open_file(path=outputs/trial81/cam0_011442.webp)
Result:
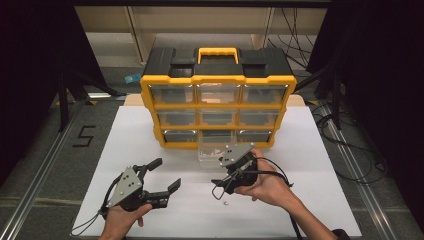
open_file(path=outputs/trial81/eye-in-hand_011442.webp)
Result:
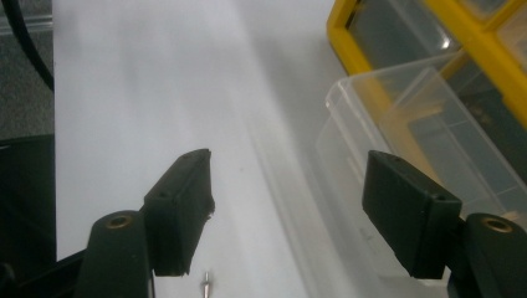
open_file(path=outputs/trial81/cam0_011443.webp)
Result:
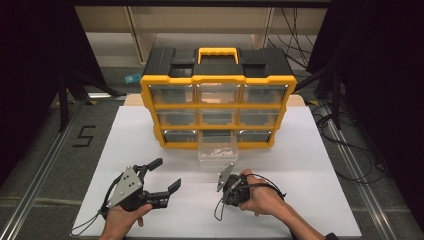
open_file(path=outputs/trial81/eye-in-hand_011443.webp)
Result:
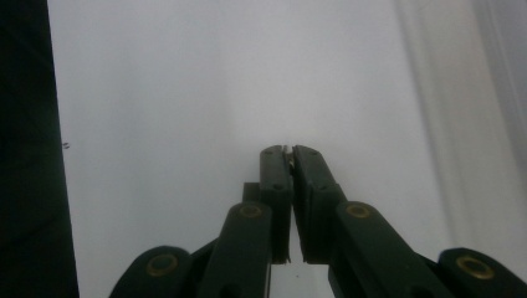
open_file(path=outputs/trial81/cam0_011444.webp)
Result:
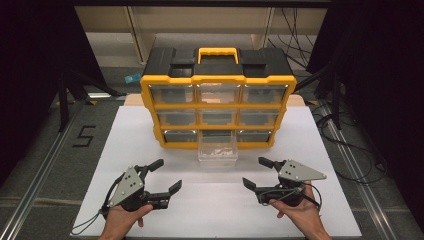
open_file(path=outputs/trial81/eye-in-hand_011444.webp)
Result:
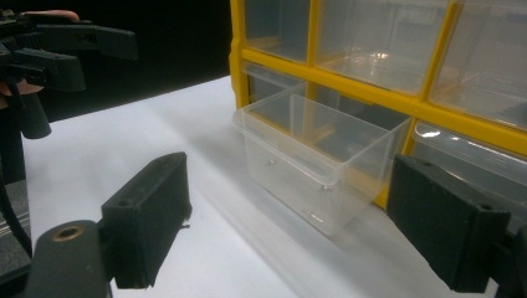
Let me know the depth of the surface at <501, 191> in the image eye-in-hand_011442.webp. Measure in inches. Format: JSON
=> {"result_in": 6.2}
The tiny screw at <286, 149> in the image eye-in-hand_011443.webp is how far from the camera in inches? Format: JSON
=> {"result_in": 3.7}
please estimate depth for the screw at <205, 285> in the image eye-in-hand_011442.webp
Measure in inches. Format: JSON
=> {"result_in": 7.6}
